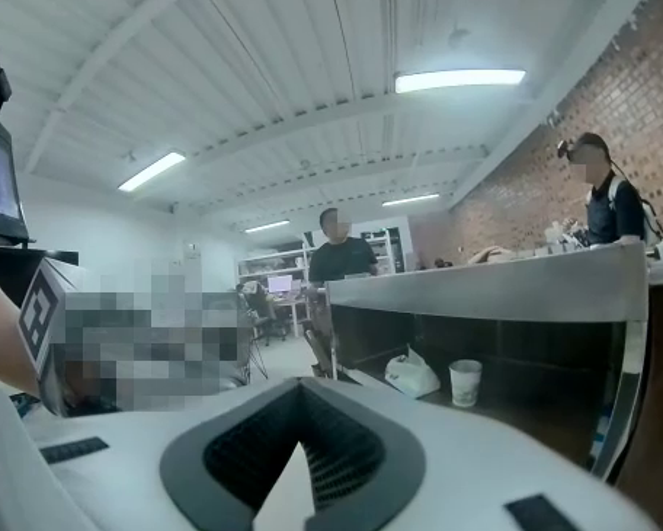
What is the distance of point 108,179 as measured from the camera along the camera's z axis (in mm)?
2104

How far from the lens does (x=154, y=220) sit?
10.035 feet

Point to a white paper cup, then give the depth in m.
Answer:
(464,383), 0.394 m

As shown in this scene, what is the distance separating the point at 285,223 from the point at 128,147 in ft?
10.293

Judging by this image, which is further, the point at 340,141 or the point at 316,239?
the point at 316,239

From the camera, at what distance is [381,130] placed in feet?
7.844

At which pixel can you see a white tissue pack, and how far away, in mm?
(409, 373), 532 mm

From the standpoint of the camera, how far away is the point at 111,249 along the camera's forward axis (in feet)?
7.455

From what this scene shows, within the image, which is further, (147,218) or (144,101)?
(147,218)

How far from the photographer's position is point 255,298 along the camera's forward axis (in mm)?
3785

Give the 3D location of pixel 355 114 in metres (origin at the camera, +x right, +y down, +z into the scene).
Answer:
(0.270, -1.499, 1.928)

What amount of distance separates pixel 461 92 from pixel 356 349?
2529 millimetres

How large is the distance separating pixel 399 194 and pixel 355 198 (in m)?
0.857

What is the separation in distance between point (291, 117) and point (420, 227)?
3320 millimetres

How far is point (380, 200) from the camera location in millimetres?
4206

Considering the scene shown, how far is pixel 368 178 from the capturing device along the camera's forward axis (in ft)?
11.471

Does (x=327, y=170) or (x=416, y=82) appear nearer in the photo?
(x=416, y=82)

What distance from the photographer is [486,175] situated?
9.572 ft

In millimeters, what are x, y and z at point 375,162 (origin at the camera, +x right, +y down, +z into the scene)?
(702, -1574, 3168)
